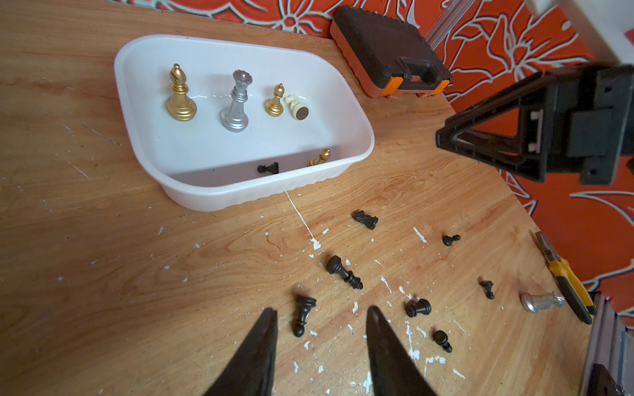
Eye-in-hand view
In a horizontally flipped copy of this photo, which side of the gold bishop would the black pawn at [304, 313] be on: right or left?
left
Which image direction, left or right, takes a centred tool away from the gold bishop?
right
